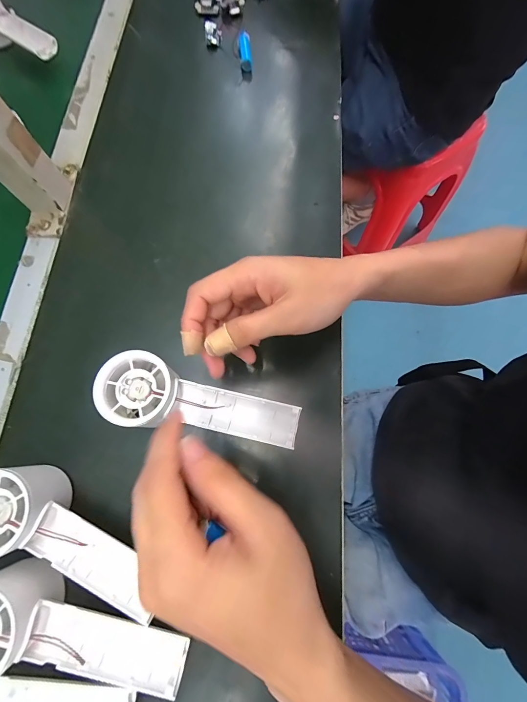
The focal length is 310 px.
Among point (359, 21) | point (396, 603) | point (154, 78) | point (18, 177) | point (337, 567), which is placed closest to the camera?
point (337, 567)

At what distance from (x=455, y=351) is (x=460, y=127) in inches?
19.27

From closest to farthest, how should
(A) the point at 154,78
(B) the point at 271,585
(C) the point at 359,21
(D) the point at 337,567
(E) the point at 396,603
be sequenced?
(B) the point at 271,585
(D) the point at 337,567
(E) the point at 396,603
(A) the point at 154,78
(C) the point at 359,21

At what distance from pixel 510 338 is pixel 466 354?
0.065m

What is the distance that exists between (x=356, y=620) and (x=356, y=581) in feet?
0.157

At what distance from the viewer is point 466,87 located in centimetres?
57.7

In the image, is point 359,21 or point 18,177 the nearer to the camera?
point 18,177

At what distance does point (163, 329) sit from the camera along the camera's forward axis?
348 mm

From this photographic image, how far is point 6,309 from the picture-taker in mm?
308

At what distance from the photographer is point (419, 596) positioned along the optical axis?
0.355 metres

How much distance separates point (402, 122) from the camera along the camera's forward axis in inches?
24.51

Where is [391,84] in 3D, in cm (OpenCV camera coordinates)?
(24.9, -51.9, 59.4)

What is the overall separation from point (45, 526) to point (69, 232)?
0.287 m

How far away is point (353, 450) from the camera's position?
0.408 m

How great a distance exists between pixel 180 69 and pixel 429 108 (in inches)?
19.82

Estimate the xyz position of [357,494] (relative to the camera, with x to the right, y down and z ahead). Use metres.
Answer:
(0.122, 0.186, 0.397)

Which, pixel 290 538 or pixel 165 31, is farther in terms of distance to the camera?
pixel 165 31

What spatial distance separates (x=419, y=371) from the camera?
47.9cm

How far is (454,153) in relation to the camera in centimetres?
82.4

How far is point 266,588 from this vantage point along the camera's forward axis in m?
0.137

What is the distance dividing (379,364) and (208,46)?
1.847ft

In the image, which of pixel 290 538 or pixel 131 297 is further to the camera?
pixel 131 297

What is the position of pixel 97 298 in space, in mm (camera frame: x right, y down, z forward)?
(-180, -57, 331)
